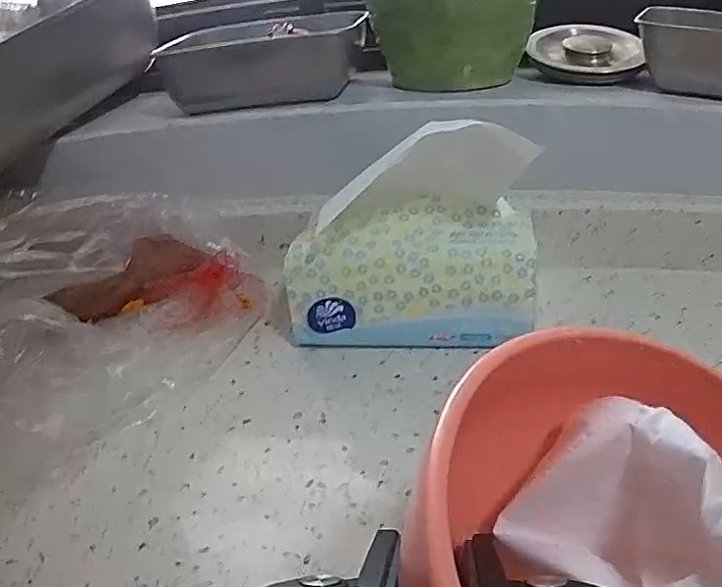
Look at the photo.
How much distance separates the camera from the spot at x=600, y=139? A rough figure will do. 42 cm.
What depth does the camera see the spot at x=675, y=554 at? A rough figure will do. 13 cm.
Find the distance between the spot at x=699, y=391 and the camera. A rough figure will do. 18 cm.
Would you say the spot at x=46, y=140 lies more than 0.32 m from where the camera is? Yes.
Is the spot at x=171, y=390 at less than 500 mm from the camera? Yes.
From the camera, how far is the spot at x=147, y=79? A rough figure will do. 55 cm.
